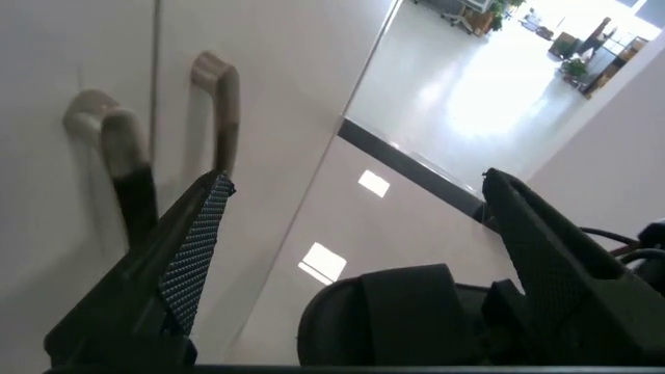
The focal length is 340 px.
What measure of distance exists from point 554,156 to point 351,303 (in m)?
1.182

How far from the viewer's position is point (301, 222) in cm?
111.1

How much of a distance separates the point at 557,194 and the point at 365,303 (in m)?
1.188

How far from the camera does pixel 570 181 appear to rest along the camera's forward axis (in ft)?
3.720

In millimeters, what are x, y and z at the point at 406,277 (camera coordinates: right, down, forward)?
(59, 66, 263)

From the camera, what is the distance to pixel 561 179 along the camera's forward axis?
1149mm

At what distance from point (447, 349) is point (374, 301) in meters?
0.058

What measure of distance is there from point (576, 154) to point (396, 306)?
1172mm

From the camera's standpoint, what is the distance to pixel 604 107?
1.031m

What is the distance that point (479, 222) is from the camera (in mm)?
1426

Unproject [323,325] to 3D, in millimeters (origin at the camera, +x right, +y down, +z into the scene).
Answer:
(-5, 99, 253)

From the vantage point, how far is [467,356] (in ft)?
0.756

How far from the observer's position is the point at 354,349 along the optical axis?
0.244 m

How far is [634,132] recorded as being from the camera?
101.5 cm

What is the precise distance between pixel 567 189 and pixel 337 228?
2.630 feet

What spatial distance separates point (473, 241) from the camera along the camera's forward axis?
132.2cm

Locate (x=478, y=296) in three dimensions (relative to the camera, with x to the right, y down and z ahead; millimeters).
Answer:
(138, 96, 313)
